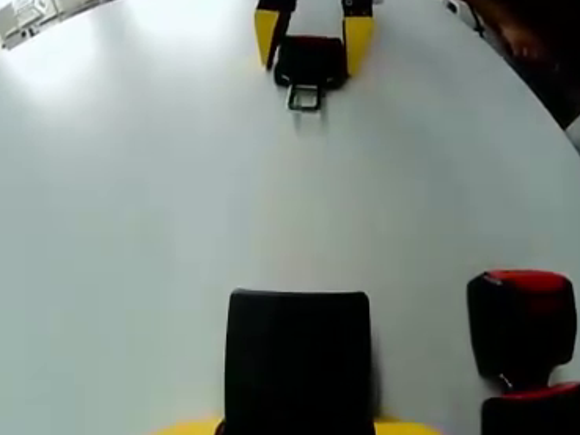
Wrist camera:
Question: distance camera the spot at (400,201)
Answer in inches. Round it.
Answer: I'd estimate 7 in.

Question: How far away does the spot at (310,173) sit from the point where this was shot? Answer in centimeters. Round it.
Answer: Depth: 18 cm.

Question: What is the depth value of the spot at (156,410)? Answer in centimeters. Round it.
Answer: Maybe 12 cm.

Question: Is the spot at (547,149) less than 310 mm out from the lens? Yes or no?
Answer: Yes

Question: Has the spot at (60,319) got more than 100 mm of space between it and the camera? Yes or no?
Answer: Yes

